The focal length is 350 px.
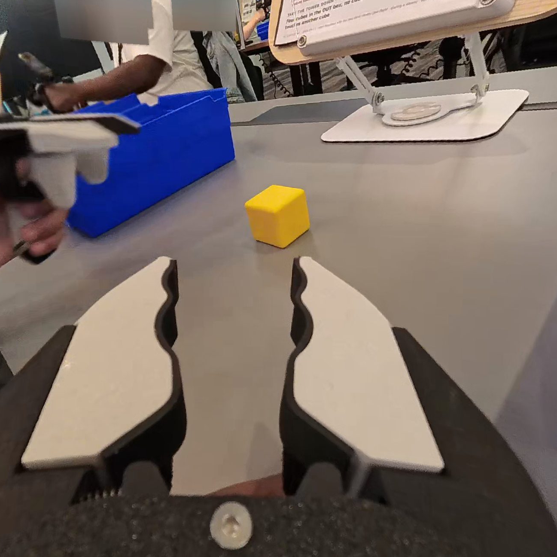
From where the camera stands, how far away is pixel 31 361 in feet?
0.239

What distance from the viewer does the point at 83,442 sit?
5.8cm

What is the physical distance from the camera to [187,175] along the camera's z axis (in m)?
0.513

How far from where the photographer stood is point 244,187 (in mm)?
468

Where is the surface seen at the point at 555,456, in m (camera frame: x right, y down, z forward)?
(0.112, 0.074, 0.158)

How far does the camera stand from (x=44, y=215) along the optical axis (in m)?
0.275

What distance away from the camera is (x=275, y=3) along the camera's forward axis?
469 millimetres

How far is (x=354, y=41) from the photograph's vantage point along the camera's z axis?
40.6 centimetres

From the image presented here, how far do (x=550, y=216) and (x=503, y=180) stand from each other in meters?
0.068

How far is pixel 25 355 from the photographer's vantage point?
0.897 ft

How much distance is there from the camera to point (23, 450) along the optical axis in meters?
0.056

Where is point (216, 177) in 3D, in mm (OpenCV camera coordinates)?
(-101, -152, 520)

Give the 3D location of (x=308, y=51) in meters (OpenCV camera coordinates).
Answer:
(0.030, -0.279, 0.441)

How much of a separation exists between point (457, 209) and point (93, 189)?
0.401m
